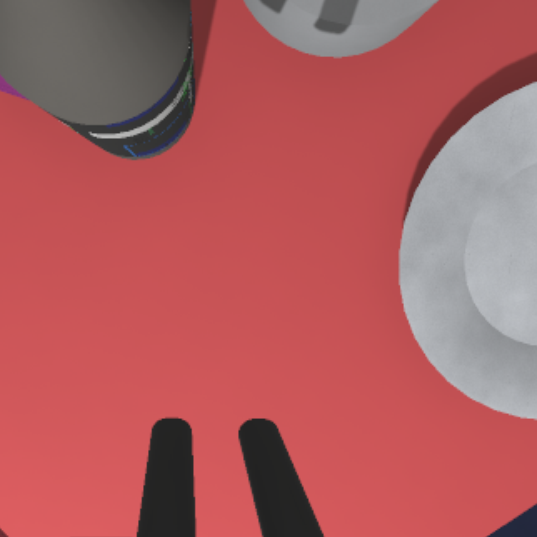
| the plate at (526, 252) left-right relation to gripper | Right |
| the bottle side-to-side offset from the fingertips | Left: 1.2 inches |
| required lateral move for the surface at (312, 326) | Right |
